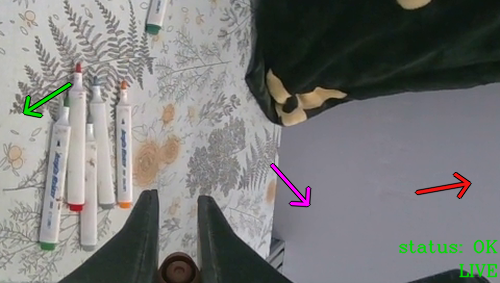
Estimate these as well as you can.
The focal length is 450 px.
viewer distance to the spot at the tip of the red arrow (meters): 0.723
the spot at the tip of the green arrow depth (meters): 0.283
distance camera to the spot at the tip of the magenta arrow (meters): 0.830
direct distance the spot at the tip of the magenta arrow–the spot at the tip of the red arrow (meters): 0.254
